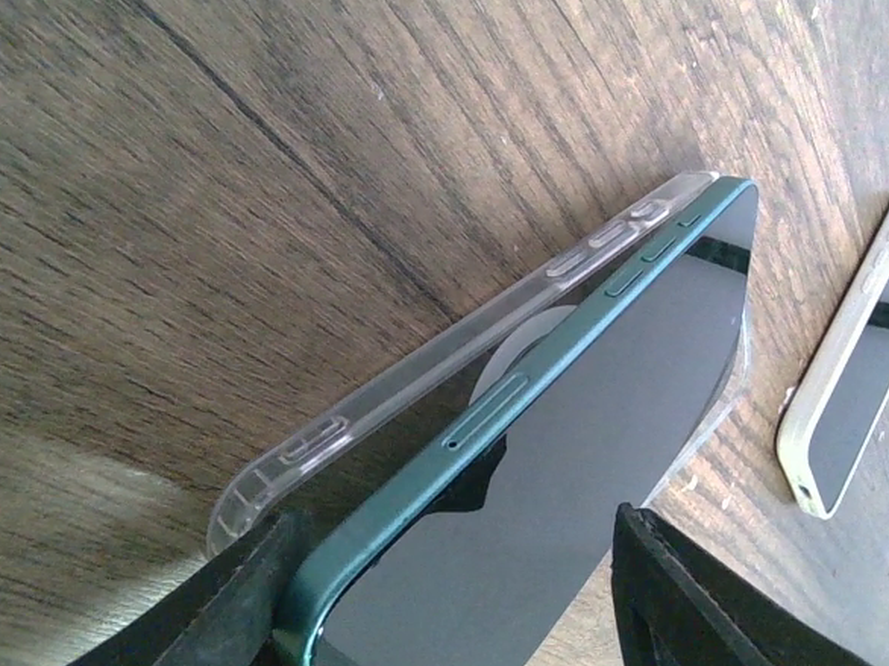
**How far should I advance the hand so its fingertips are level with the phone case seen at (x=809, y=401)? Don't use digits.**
One hundred thirty-two millimetres

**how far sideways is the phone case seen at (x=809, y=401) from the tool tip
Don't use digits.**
One hundred forty-two millimetres right

